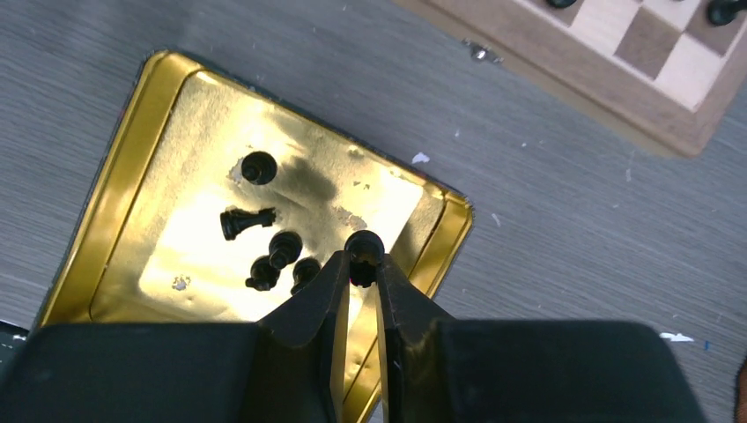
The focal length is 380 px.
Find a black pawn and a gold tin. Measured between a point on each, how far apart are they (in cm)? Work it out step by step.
Black pawn: at (257, 163), depth: about 21.6 cm
Gold tin: at (154, 269), depth: about 22.8 cm
Offset in the image plane: about 9.0 cm
Depth offset = 22.8 - 21.6 = 1.2 cm
Total distance = sqrt(offset in the image plane^2 + depth offset^2) = sqrt(9.0^2 + 1.2^2) = 9.1 cm
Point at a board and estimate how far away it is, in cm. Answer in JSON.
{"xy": [633, 57], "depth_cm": 21.3}
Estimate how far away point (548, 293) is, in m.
0.26
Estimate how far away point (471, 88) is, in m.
0.23
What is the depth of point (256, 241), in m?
0.23
